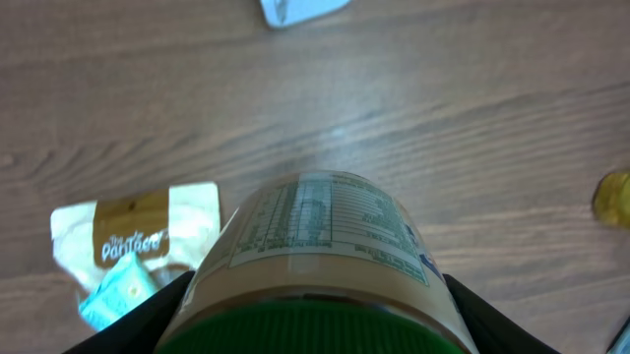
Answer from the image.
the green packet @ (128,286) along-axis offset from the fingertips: 12.2 centimeters.
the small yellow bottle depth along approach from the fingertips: 19.9 centimeters.
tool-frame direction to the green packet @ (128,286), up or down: Down.
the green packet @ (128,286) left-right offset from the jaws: 15.3 centimeters left.
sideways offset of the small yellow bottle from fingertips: 29.0 centimeters right.
